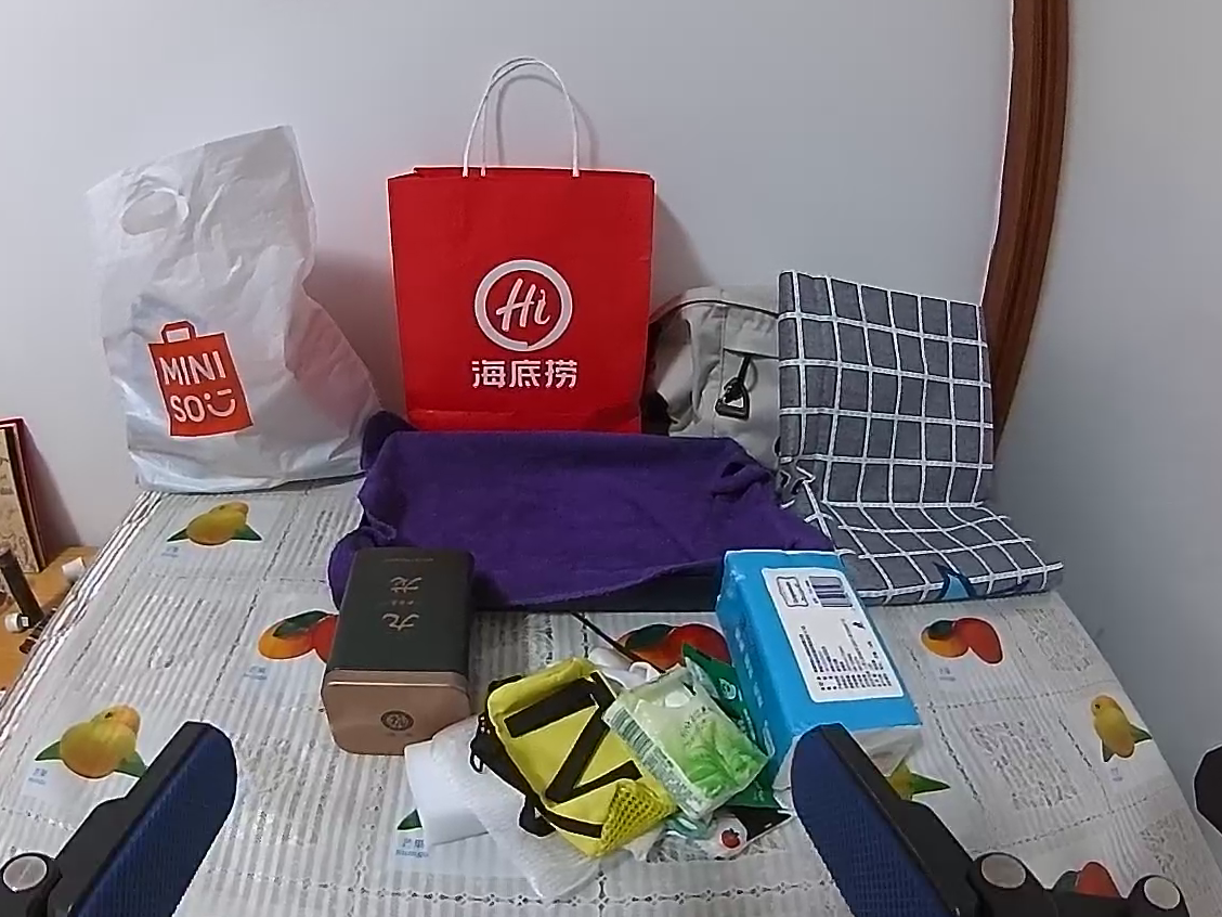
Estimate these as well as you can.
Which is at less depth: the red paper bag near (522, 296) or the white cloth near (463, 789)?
Pretty sure it's the white cloth.

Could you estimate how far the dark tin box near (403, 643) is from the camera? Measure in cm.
36.0 cm, roughly.

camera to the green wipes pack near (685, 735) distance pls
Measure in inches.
Its depth is about 12.3 in.

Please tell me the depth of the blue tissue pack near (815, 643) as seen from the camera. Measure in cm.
Maybe 36.5 cm.

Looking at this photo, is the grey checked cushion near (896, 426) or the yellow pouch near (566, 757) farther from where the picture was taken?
The farther one is the grey checked cushion.

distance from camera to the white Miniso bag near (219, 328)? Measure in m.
The camera is 0.471 m from the white Miniso bag near (219, 328).

